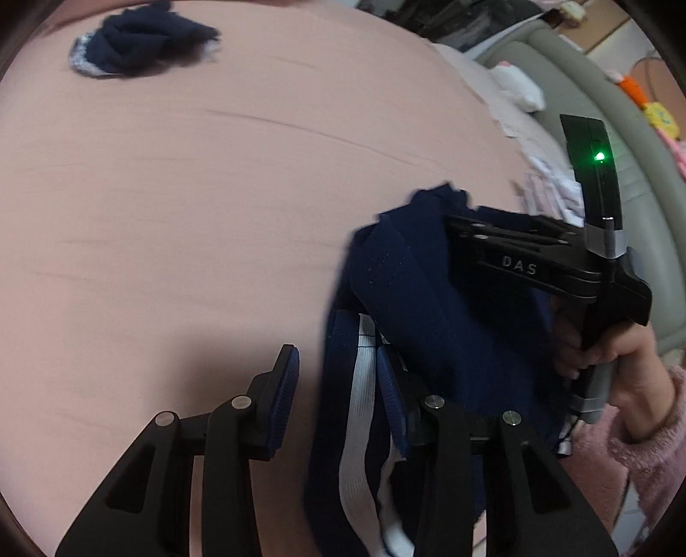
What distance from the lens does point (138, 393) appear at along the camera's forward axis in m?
0.097

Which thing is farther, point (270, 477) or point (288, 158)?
point (288, 158)

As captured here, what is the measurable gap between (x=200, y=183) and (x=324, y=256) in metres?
0.098

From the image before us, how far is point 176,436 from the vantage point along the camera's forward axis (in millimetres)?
60

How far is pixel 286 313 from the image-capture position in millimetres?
147

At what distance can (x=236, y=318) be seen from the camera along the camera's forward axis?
13.4cm

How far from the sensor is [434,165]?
0.268m

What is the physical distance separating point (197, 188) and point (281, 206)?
0.059 m

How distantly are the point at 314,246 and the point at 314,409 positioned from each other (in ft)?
0.326

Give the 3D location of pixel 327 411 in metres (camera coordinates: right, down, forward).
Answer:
(-0.006, 0.065, 0.124)

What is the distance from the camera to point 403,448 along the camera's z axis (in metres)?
0.065

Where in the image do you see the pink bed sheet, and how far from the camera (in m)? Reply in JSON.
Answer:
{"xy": [193, 193], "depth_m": 0.146}

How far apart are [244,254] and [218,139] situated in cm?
10.3

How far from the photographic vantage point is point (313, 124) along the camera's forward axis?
21.5cm

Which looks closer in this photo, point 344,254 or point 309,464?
point 309,464

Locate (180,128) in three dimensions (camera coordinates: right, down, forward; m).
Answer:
(-0.125, -0.123, 0.155)

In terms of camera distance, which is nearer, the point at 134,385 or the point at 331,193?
the point at 134,385

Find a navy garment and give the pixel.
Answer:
[428, 300]

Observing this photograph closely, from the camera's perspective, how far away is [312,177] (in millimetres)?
190
